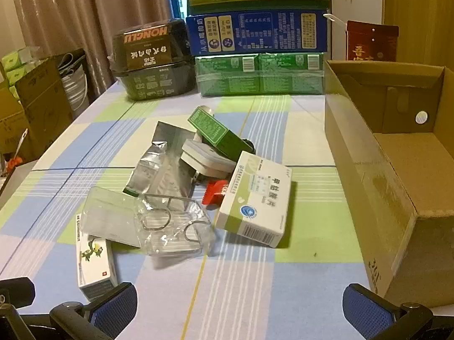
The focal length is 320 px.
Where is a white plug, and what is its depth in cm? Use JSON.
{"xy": [206, 160], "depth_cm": 39.7}
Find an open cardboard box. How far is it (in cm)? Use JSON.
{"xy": [430, 189], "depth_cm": 37.9}
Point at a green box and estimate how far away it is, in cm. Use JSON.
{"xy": [218, 133], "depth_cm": 42.1}
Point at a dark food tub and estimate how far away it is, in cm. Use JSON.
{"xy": [153, 59], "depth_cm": 60.4}
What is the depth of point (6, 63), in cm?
110.5
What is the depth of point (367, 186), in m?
0.283
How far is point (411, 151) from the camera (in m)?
0.444
